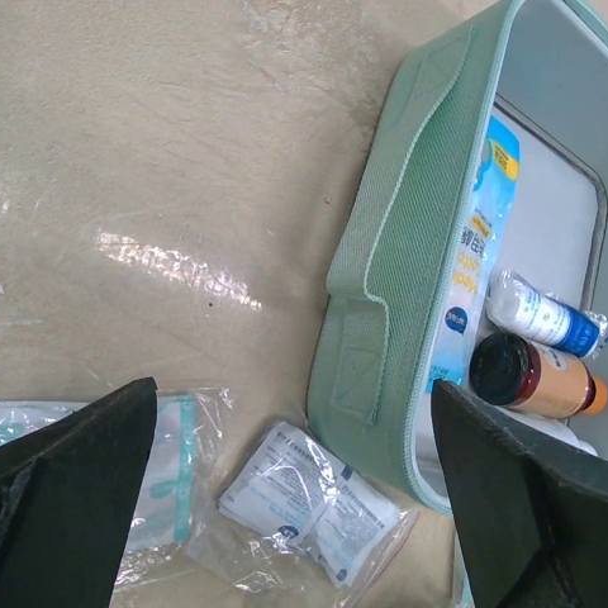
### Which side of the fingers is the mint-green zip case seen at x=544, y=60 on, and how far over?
0.135 meters to the right or so.

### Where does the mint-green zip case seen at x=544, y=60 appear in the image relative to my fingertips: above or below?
In the image, the mint-green zip case seen at x=544, y=60 is above the fingertips.

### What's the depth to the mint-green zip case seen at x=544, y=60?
0.272 meters.

